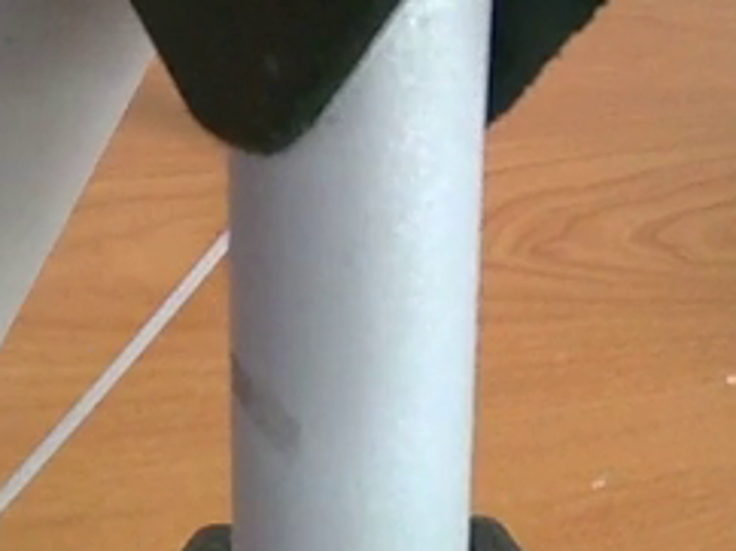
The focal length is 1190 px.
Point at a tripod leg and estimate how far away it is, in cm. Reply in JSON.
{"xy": [354, 226], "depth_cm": 6.2}
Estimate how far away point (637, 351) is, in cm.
42.0
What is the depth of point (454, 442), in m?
0.067
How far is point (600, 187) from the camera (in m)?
0.472
